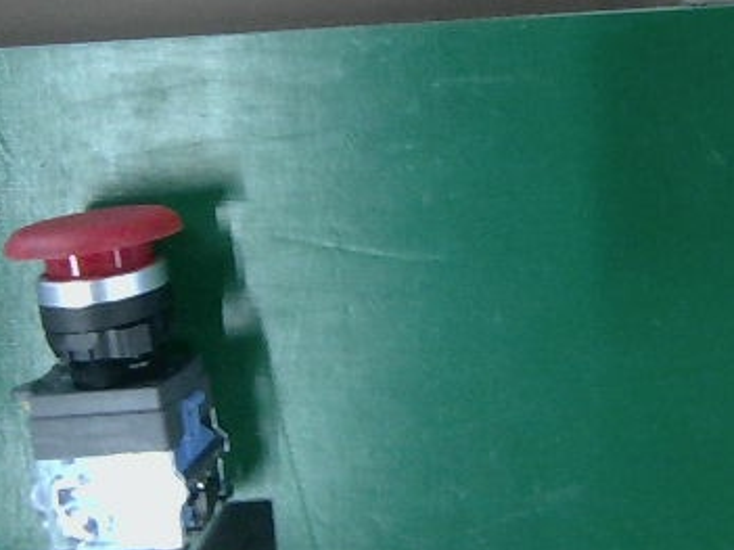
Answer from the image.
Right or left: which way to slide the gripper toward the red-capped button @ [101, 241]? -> Left.
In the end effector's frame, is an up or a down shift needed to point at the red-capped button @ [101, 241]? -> Up.
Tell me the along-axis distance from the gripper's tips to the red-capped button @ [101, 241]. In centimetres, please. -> 7.1 cm.
